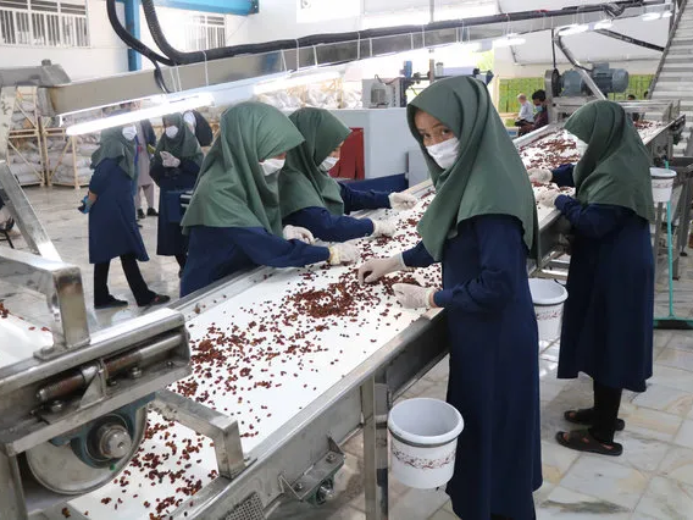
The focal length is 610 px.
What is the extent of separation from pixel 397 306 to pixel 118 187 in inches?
143

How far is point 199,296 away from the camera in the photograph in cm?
232

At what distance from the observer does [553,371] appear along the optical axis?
13.6 ft

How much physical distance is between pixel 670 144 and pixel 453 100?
4871 mm

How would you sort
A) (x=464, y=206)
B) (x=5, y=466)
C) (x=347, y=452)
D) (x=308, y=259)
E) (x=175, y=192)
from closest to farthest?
(x=5, y=466), (x=464, y=206), (x=308, y=259), (x=347, y=452), (x=175, y=192)

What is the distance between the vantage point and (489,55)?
16.5 metres

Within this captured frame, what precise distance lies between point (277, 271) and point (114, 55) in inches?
630

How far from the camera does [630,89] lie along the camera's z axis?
45.4 feet

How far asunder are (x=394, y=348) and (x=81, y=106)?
3.60ft

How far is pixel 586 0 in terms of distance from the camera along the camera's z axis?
14.4 metres

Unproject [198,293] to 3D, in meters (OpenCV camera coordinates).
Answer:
(-0.57, 0.13, 2.34)

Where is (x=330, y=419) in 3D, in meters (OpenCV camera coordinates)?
(-0.04, 0.43, 1.64)

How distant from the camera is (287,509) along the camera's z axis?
2866 millimetres

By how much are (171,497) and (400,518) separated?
170cm

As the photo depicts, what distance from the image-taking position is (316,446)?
1.59 meters

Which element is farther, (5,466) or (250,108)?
(250,108)

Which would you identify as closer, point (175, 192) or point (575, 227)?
point (575, 227)

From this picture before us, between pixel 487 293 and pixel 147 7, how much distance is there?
1307 millimetres

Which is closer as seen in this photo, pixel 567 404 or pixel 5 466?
pixel 5 466

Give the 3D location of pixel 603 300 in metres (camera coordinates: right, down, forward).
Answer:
(1.28, 0.20, 3.06)

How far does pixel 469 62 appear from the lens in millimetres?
16787

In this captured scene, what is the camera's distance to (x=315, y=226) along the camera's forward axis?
3.05m

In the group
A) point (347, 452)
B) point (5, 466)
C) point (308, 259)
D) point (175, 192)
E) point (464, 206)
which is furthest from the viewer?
point (175, 192)
